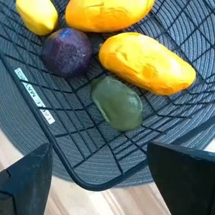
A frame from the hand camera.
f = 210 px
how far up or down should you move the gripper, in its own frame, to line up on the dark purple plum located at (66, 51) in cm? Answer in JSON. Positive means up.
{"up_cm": 4.1}
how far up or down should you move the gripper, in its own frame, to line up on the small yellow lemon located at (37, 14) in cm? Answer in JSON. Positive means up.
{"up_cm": 8.5}
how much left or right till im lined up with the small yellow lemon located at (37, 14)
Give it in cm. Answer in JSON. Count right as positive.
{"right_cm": -6.9}
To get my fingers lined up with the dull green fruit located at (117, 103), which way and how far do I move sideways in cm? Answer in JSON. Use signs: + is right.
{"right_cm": 3.1}
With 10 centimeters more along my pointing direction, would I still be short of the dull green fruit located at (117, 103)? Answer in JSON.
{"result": true}
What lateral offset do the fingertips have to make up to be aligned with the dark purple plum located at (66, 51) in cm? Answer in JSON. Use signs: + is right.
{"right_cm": -2.9}
